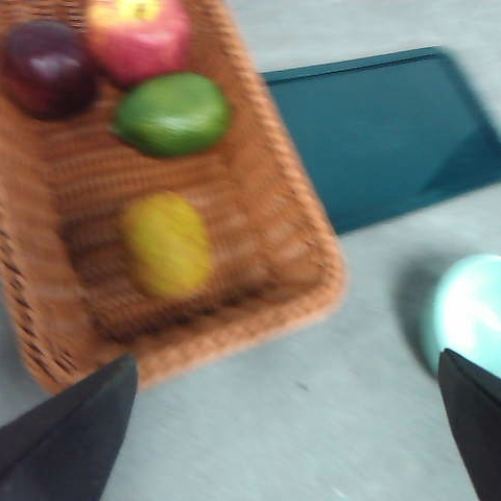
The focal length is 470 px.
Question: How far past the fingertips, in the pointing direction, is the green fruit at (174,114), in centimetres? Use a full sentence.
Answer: Measured along the approach axis, the fingertips are short of the green fruit at (174,114) by 23.4 centimetres.

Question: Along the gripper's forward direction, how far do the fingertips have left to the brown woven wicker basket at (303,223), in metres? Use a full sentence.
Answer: The fingertips would come level with the brown woven wicker basket at (303,223) after a forward move of 0.208 metres.

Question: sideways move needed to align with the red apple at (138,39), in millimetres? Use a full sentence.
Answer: Centering the tool tip on the red apple at (138,39) calls for a sideways translation of 103 millimetres to the left.

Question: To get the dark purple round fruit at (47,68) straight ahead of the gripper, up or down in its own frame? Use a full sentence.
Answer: For pointing at the dark purple round fruit at (47,68), the required vertical shift in the gripper's frame is up.

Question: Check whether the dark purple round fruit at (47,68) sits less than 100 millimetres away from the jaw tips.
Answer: nope

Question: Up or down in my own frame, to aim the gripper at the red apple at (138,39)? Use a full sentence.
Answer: For pointing at the red apple at (138,39), the required vertical shift in the gripper's own frame is up.

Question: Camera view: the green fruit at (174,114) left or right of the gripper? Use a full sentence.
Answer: Measured against the claw, the green fruit at (174,114) lies left.

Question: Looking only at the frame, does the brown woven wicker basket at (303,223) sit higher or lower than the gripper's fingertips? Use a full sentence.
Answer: In the frame, the brown woven wicker basket at (303,223) appears higher than the gripper's fingertips.

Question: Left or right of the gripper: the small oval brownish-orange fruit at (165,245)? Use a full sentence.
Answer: In this image, the small oval brownish-orange fruit at (165,245) sits on the gripper's left.

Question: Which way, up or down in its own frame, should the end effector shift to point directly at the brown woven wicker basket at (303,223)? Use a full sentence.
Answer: In the gripper's frame, pointing straight at the brown woven wicker basket at (303,223) requires the gripper to move down.

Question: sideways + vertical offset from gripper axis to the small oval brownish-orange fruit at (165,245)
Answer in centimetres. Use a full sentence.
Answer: In the gripper frame, pointing the fingers straight at the small oval brownish-orange fruit at (165,245) calls for a shift of 7.8 centimetres to the left and 2.9 centimetres down.

